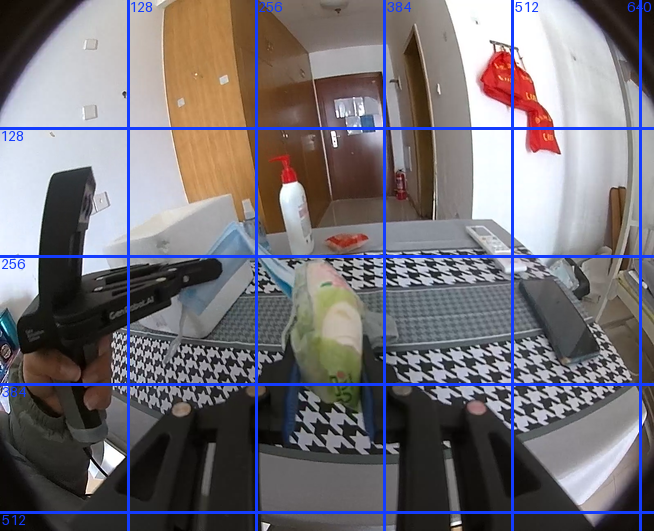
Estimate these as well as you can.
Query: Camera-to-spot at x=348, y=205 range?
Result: 3.57 m
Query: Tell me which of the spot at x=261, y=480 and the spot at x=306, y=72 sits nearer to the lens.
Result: the spot at x=261, y=480
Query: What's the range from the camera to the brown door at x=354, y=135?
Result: 3.37 m
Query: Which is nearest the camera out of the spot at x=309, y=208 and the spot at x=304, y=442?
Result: the spot at x=304, y=442
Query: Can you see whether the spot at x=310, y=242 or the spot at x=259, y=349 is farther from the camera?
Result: the spot at x=310, y=242
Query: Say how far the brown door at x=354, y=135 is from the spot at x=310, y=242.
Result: 3.59 m
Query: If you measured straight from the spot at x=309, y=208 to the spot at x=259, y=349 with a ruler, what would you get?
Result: 2.52 m
